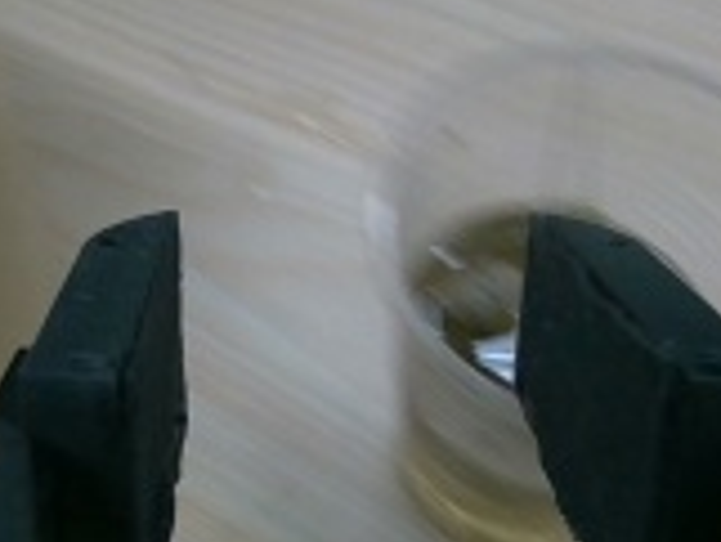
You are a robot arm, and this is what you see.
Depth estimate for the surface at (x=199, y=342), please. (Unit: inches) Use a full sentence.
In camera coordinates, the surface at (x=199, y=342) has a depth of 9.5 in.
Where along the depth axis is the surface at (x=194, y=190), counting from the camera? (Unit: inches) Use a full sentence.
The surface at (x=194, y=190) has a depth from the camera of 10.4 in.
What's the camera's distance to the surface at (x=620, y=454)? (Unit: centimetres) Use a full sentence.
The surface at (x=620, y=454) appears at a camera distance of 8.2 cm.
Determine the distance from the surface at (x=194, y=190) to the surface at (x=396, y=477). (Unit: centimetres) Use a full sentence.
The distance from the surface at (x=194, y=190) to the surface at (x=396, y=477) is 9.6 cm.
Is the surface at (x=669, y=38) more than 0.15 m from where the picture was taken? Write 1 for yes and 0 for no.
1
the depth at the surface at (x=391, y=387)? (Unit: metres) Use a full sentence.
The camera is separated from the surface at (x=391, y=387) by 0.237 m.
